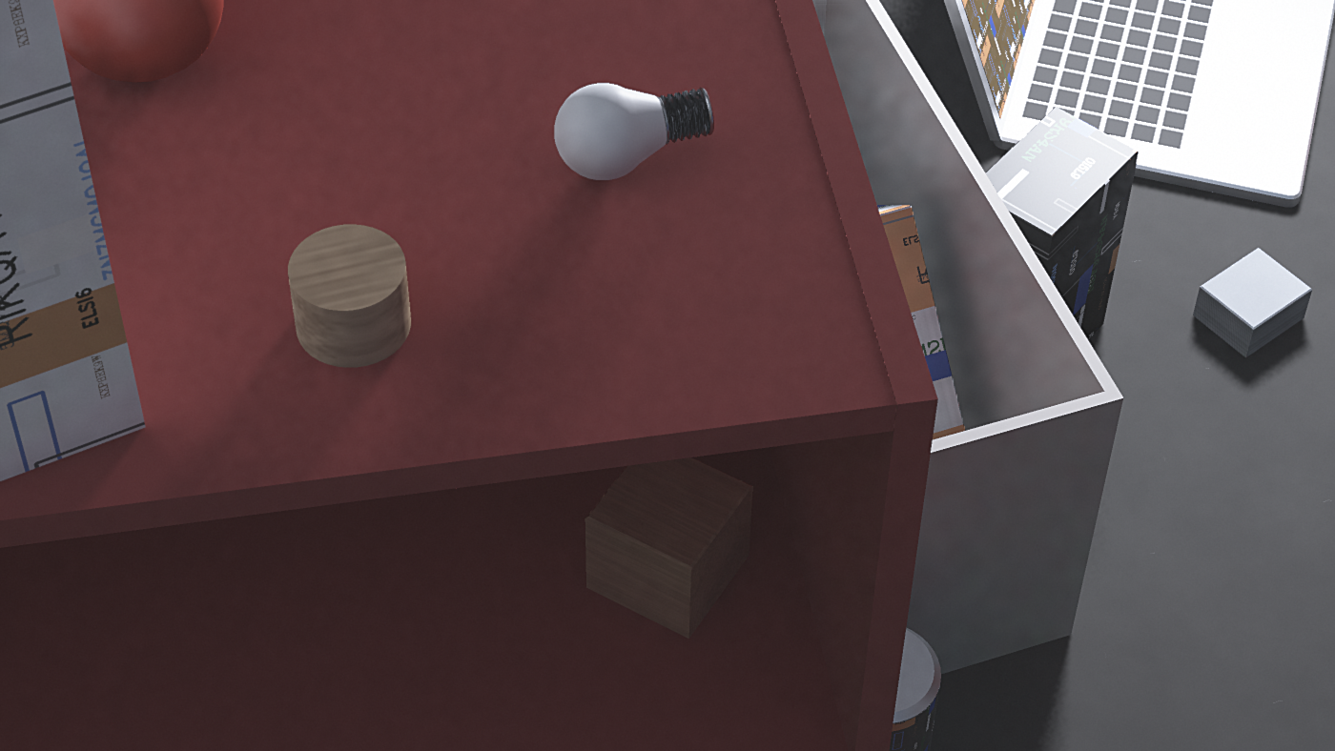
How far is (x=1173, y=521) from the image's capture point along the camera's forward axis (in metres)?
1.647

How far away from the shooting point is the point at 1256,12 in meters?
1.932

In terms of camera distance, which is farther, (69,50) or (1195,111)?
(1195,111)

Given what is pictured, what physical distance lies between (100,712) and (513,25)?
1.012 ft

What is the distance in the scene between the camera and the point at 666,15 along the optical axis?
963 millimetres

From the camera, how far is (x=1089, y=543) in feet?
4.992

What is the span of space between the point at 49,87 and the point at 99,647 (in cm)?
37.4

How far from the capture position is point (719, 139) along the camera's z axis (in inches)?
36.32

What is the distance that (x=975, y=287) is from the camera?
157.2 centimetres

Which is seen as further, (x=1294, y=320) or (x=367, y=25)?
(x=1294, y=320)

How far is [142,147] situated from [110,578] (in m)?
0.221

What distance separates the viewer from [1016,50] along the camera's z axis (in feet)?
6.175

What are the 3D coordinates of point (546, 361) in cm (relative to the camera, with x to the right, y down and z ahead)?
(-3.9, -0.4, 85.6)

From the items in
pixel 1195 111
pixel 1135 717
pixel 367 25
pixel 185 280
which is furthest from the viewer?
pixel 1195 111

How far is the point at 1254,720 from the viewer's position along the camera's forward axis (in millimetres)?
1553

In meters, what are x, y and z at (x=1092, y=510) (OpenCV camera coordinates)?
(0.238, 0.076, 1.496)

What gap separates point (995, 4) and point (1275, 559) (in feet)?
1.470

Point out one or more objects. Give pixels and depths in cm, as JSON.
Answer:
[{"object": "bulb", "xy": [625, 127], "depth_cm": 88.7}, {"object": "cylinder", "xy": [350, 295], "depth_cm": 83.7}]
